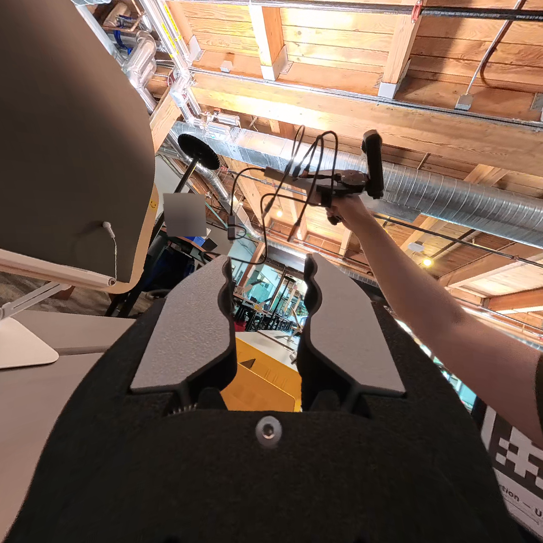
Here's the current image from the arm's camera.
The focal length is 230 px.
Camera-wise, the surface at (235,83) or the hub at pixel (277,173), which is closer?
the hub at pixel (277,173)

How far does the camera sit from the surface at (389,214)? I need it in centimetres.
roughly 274.1 cm

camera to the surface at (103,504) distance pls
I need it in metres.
roughly 0.039 m

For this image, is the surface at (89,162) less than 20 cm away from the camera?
nope

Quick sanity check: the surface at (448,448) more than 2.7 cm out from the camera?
yep

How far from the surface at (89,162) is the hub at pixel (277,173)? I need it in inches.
roughly 12.4 in

